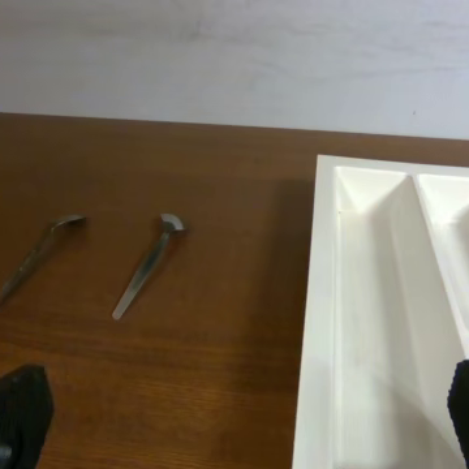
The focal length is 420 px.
> How far from the tips of my gripper is the silver utensil @ [172, 226]?
A: 33 centimetres
B: 20 centimetres
A
